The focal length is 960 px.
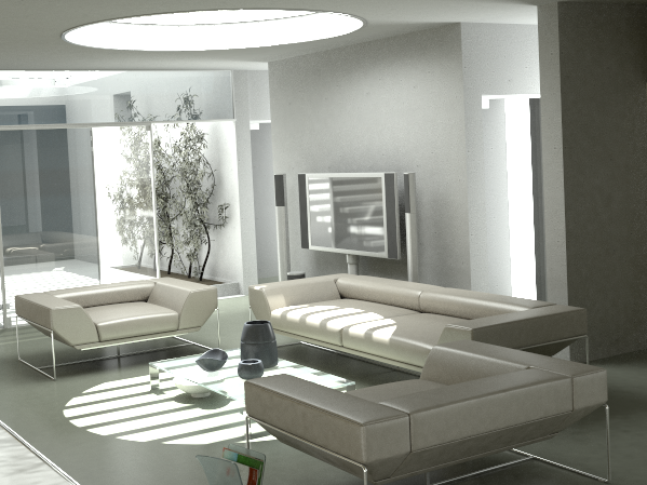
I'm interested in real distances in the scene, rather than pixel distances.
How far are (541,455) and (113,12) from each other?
12.7ft

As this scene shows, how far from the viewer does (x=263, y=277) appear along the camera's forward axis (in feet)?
38.9

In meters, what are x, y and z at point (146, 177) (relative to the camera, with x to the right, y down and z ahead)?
(-1.99, -0.73, 10.67)

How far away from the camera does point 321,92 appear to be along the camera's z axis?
32.0 ft

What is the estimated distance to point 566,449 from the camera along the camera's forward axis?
538cm

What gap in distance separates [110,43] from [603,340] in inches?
190

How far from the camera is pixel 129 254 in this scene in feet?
34.8

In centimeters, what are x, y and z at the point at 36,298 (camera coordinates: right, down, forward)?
(-240, 47, 791)

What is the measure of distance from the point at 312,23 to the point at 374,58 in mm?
732

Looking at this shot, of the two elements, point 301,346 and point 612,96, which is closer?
point 612,96

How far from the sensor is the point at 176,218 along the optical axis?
40.6 feet

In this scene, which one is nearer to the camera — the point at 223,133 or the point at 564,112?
the point at 564,112

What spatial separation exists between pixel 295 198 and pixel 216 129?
6.36 ft

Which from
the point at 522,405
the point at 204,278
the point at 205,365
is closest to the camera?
the point at 522,405

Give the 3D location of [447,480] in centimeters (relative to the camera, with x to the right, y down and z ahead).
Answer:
(62, 119, 492)

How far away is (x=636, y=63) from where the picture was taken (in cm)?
759

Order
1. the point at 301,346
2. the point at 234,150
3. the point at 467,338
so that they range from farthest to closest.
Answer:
the point at 234,150 → the point at 301,346 → the point at 467,338

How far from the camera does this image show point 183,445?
5.68 metres

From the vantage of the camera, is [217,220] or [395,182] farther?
[217,220]

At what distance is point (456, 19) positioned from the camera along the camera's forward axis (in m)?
7.80

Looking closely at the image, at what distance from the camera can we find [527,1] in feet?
22.9

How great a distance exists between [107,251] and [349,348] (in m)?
4.34

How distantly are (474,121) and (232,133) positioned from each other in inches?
159
